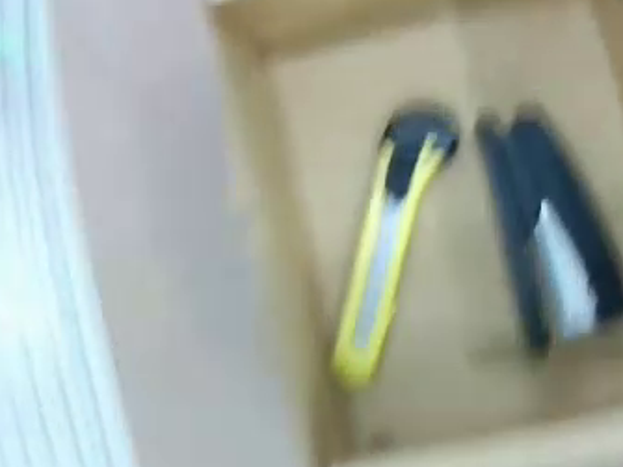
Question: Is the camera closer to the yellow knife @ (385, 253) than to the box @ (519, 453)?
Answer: no

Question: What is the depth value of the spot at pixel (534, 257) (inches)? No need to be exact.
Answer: 12 in

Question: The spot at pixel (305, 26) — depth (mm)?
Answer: 347 mm

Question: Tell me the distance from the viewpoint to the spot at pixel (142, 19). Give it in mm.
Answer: 389 mm

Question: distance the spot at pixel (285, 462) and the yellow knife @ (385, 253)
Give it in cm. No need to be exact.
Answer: 13 cm

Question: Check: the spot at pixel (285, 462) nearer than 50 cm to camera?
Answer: yes

